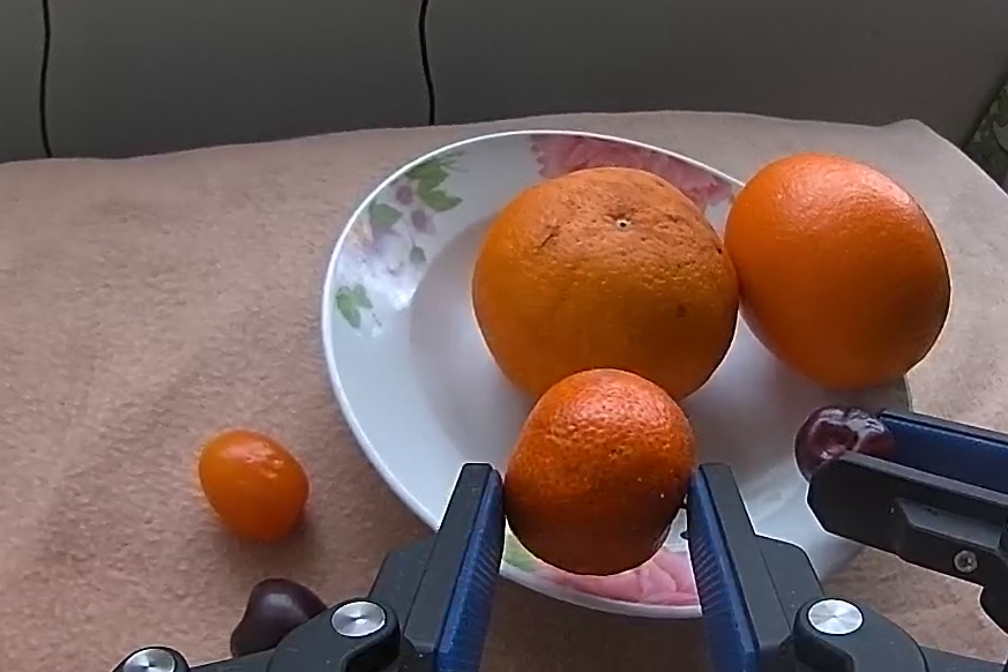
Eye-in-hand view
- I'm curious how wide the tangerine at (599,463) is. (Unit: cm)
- 3.0 cm.
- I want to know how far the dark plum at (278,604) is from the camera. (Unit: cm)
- 13.0 cm.
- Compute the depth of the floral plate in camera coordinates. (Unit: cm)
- 17.9 cm.
